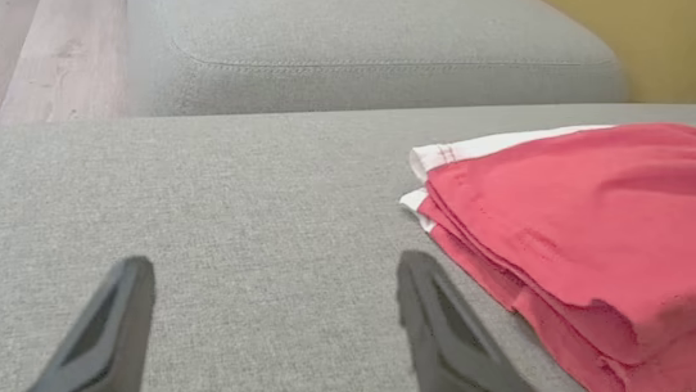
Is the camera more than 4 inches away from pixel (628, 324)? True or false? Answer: true
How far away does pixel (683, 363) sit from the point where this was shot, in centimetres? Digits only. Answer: 23.2
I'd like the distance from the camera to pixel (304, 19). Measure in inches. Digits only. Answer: 27.2
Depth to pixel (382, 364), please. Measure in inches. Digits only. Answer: 9.3
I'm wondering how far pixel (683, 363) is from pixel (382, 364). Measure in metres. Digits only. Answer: 0.106
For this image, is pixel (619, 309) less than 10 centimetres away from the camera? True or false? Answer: false
